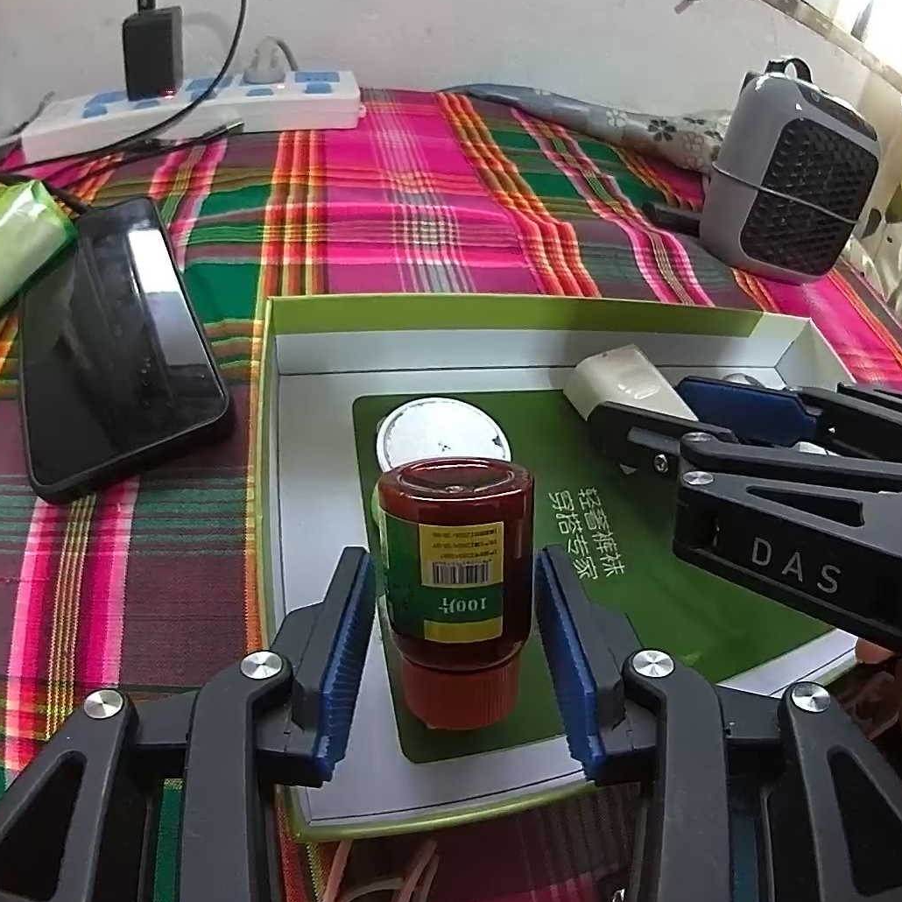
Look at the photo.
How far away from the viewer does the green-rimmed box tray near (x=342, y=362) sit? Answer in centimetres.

Around 18.2 cm.

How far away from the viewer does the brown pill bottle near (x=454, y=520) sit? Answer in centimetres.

Around 9.3 cm.

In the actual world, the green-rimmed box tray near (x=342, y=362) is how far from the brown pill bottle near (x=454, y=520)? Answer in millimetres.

Around 103 mm.

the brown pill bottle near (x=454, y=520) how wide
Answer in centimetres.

Around 2.9 cm.

